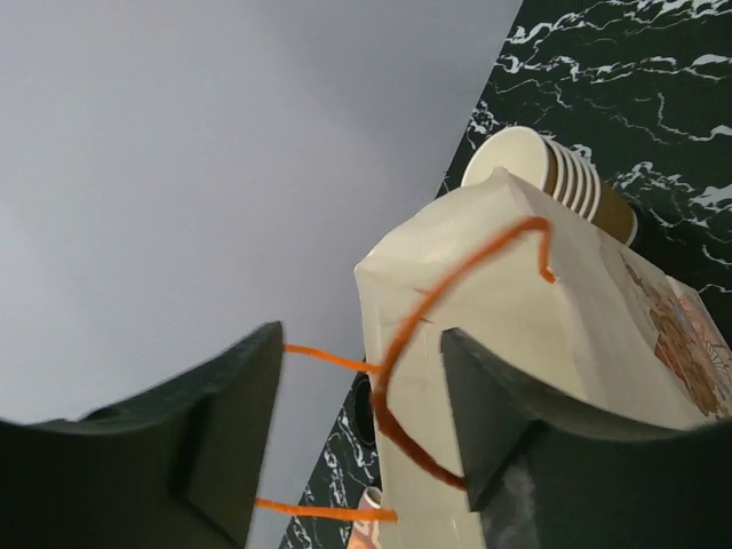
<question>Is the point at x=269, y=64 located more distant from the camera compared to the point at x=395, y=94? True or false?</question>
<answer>False</answer>
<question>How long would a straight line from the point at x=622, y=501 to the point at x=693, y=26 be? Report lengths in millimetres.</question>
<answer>514 millimeters</answer>
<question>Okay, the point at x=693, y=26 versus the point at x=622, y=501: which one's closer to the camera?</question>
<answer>The point at x=622, y=501</answer>
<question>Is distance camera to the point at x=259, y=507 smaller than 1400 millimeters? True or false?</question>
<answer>True</answer>
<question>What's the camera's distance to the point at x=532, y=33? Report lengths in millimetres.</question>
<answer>570 millimeters</answer>
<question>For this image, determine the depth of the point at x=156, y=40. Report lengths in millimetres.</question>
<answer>448 millimeters</answer>
